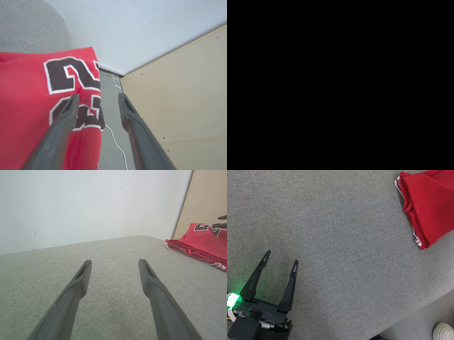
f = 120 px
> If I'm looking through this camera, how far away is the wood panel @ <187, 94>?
roughly 785 mm
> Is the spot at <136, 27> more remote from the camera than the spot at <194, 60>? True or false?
false
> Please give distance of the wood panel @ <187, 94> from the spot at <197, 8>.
roughly 473 mm
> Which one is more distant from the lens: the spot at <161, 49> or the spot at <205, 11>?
the spot at <161, 49>
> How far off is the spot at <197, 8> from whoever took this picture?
roughly 578 mm
